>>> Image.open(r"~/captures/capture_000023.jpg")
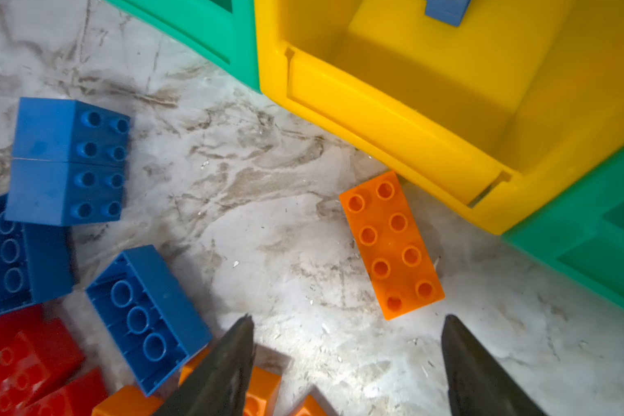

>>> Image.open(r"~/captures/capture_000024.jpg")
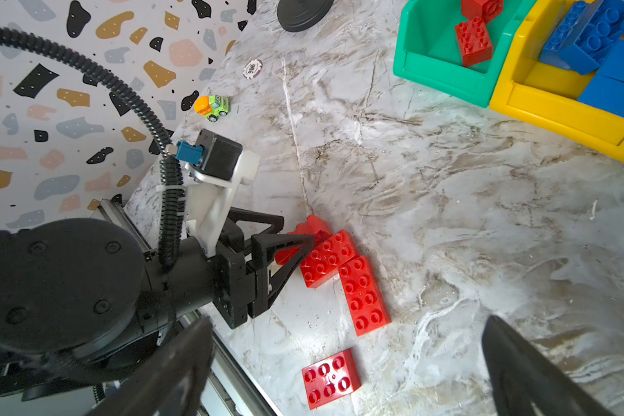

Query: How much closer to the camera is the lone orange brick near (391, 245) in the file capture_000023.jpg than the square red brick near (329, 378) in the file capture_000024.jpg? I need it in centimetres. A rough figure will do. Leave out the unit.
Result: 12
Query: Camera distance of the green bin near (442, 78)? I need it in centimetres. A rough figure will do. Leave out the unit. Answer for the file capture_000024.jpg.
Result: 30
